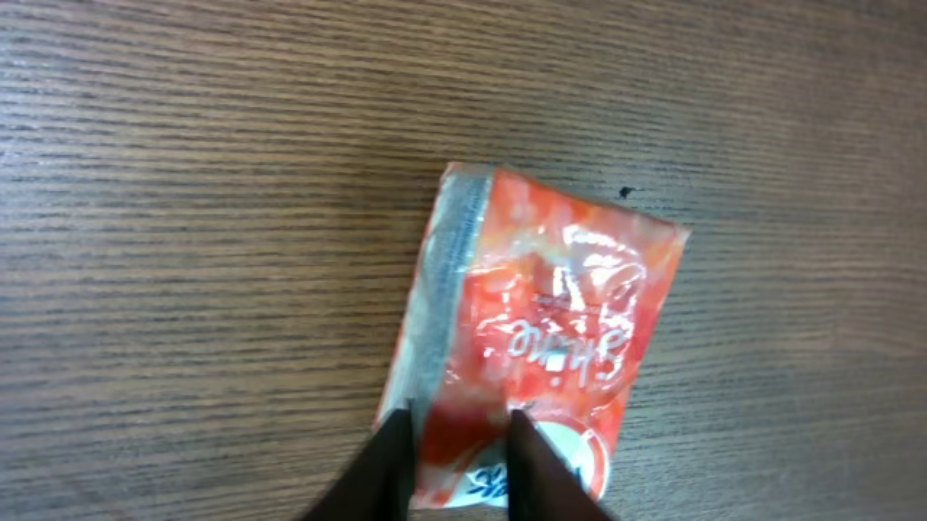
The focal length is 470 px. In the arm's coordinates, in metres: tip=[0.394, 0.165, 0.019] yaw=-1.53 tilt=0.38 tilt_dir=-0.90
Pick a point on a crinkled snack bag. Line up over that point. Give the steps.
Crinkled snack bag: pixel (548, 265)
Going straight down, the gripper lands at: (458, 431)
Offset right in the image ≈ 0.015 m
Offset up in the image ≈ 0.034 m
Image right, in the arm's axes = (cos(yaw), sin(yaw)) = (cos(-1.53), sin(-1.53)) = (0.041, -0.999)
Image up, in the arm's axes = (-sin(yaw), cos(yaw)) = (0.999, 0.041)
Move = offset right × image right + offset up × image up = 0.015 × (0.041, -0.999) + 0.034 × (0.999, 0.041) = (0.035, -0.014) m
Target = tip + move = (0.394, 0.165) + (0.035, -0.014) = (0.429, 0.151) m
Length of the move = √(0.035² + (-0.014)²) = 0.038 m
Lined up before the move (within 0.02 m)? 0.038 ≥ 0.02, so no
